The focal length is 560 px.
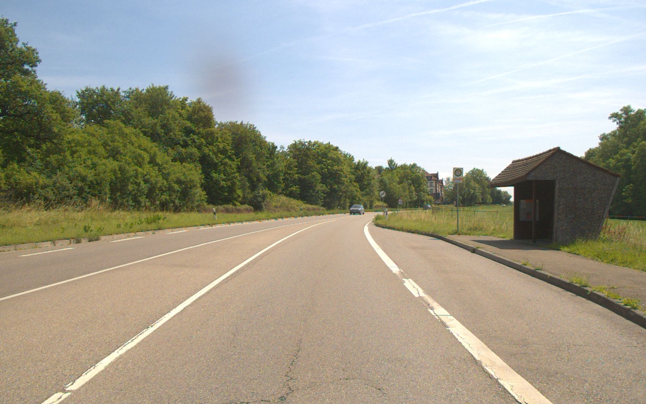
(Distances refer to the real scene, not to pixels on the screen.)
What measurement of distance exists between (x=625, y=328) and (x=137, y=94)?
60268 millimetres

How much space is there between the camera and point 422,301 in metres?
9.18

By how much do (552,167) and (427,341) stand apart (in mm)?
13896

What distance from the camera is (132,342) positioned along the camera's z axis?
6.24 meters

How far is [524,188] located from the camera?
23.1 m

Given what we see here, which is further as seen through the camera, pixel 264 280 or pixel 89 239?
pixel 89 239

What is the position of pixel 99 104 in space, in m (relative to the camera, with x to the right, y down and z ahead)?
(-20.36, -8.44, 51.41)

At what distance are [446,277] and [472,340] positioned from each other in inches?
220

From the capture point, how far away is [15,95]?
32300 mm

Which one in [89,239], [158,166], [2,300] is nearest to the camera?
[2,300]

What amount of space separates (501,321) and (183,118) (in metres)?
58.1

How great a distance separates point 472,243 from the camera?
67.4 ft

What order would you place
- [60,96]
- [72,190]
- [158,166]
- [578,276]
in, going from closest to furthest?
[578,276] → [72,190] → [60,96] → [158,166]

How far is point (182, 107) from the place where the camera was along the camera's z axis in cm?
6439

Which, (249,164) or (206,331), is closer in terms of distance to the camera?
(206,331)

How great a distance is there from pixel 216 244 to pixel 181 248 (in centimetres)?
185

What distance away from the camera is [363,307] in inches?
334

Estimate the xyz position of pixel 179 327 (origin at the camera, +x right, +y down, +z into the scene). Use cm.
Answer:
(-180, 150, 708)

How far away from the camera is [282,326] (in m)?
7.17

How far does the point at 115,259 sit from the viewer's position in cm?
1582

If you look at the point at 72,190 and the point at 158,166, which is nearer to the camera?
the point at 72,190

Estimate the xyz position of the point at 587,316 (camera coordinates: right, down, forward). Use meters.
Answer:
(3.73, 1.54, 7.95)

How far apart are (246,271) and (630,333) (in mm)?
8153
